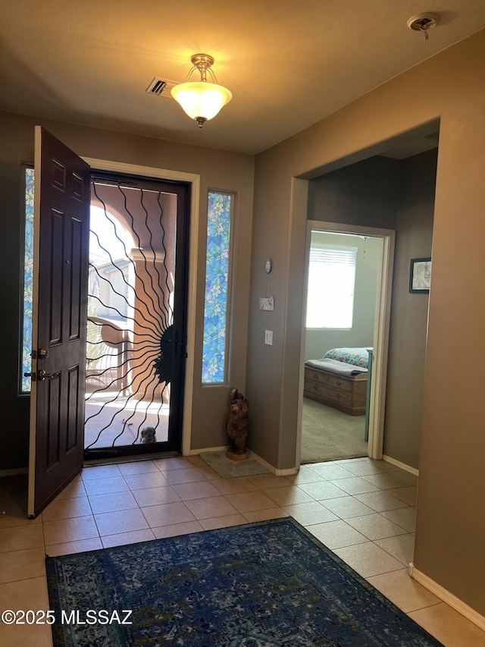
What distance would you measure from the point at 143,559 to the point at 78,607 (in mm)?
448

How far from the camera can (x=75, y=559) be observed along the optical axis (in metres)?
2.54

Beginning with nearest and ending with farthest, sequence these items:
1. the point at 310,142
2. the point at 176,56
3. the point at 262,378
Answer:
1. the point at 176,56
2. the point at 310,142
3. the point at 262,378

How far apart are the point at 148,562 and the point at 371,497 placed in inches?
67.7

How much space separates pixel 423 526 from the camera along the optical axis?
2.49 m

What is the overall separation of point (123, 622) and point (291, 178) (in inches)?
120

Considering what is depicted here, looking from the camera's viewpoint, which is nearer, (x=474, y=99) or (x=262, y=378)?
(x=474, y=99)

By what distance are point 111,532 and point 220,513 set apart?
69 centimetres

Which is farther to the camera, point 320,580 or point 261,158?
point 261,158

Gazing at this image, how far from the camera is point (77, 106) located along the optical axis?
336cm

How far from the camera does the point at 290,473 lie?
393 centimetres

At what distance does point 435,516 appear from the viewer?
2.42 m

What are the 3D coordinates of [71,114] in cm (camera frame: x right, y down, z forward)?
(-123, -150, 352)

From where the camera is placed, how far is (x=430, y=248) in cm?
400

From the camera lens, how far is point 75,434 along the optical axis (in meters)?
3.61

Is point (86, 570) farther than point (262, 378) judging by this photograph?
No

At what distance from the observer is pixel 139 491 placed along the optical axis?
343 cm

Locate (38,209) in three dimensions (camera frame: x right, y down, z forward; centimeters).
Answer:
(-119, -66, 285)

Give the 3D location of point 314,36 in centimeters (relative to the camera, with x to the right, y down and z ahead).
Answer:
(34, -137, 233)

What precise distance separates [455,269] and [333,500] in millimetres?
1908

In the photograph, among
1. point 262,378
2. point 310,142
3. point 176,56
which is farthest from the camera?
point 262,378

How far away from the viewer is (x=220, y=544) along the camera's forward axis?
275 centimetres

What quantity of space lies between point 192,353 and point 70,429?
1.20m
